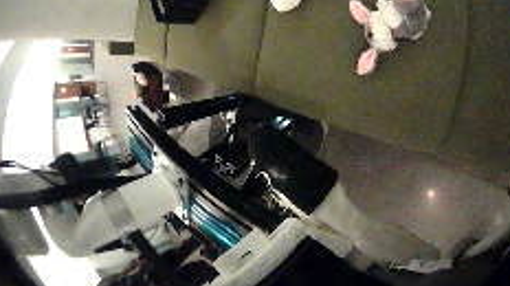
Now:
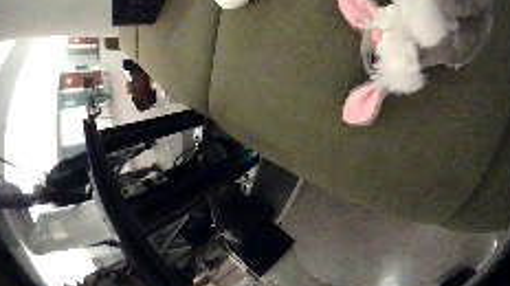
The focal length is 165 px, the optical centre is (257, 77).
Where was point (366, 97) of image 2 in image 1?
[369, 56]
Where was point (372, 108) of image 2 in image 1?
[372, 62]
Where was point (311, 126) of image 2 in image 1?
[337, 82]
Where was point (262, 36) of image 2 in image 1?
[302, 29]
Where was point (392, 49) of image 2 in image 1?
[378, 30]
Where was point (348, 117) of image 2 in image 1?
[359, 70]
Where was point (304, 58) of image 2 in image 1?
[331, 41]
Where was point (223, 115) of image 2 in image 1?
[269, 88]
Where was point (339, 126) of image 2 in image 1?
[355, 79]
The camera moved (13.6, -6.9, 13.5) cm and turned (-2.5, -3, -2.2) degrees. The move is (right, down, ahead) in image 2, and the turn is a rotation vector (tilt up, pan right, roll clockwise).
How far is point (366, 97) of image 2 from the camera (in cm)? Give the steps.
Same point in image 1: (369, 56)
Lens distortion: too large to triangulate
Depth by eye: about 15.6 cm
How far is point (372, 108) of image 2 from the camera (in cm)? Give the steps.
Same point in image 1: (372, 62)
Lens distortion: too large to triangulate
Depth by eye: about 15.0 cm
